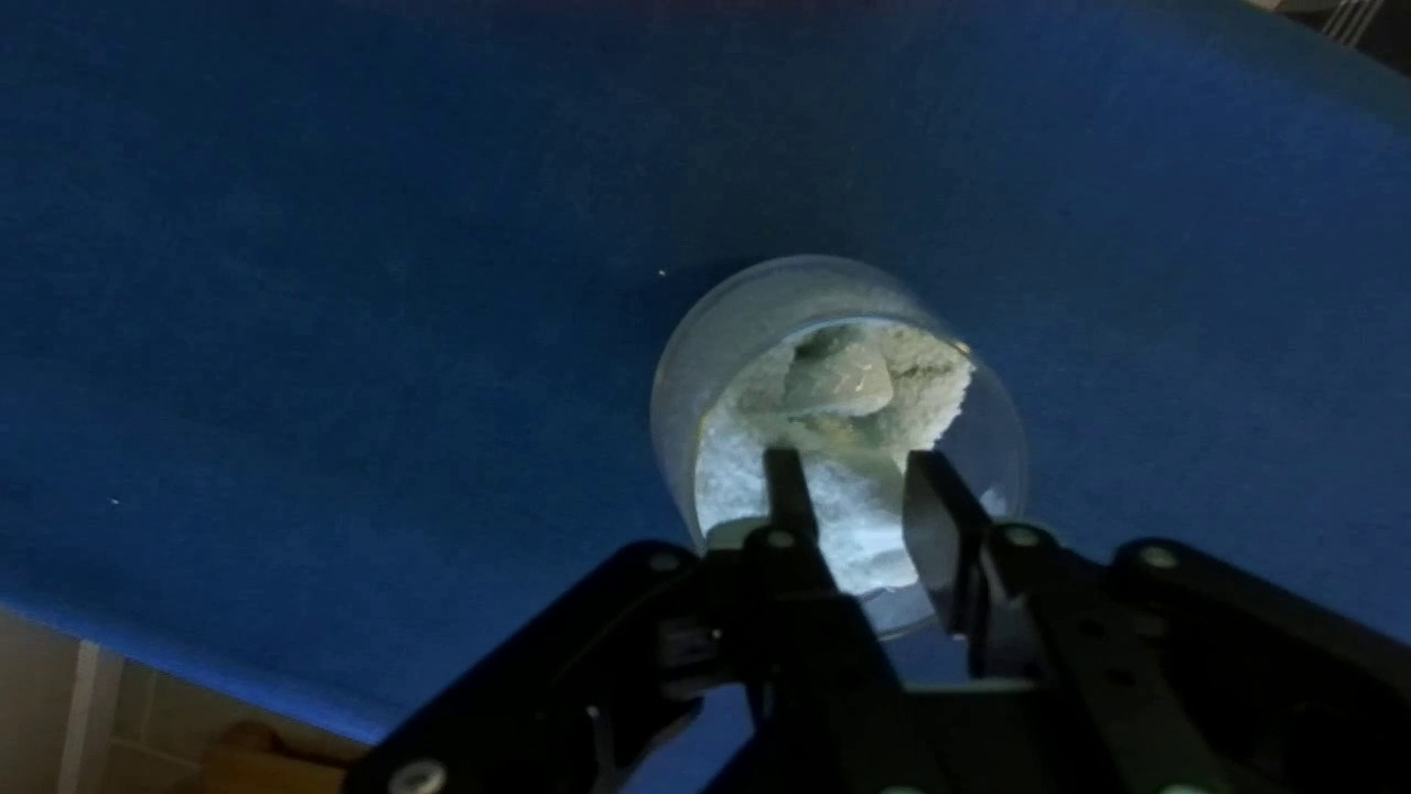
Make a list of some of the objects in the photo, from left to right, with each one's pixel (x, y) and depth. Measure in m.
- blue tablecloth: [332, 334]; 0.263 m
- white powder: [853, 400]; 0.186 m

